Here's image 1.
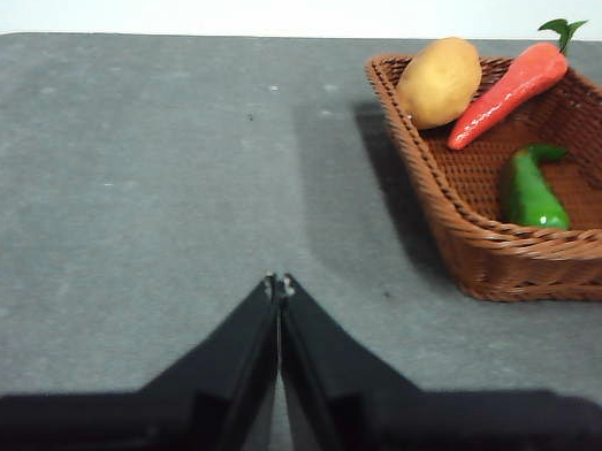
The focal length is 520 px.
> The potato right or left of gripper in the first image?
right
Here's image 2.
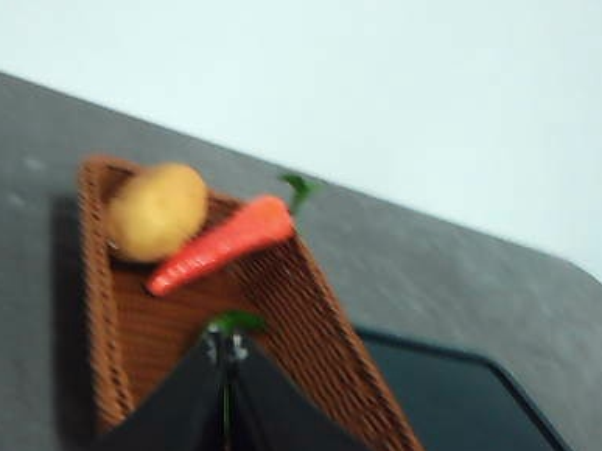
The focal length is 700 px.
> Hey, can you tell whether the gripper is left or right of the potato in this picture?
right
